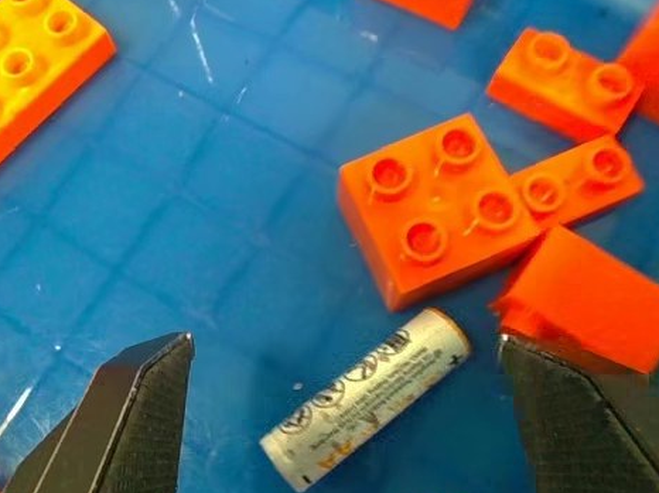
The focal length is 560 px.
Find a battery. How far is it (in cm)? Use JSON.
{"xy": [416, 356], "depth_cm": 11.6}
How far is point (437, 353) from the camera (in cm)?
11.6
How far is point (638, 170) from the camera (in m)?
0.133
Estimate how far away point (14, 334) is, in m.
0.137
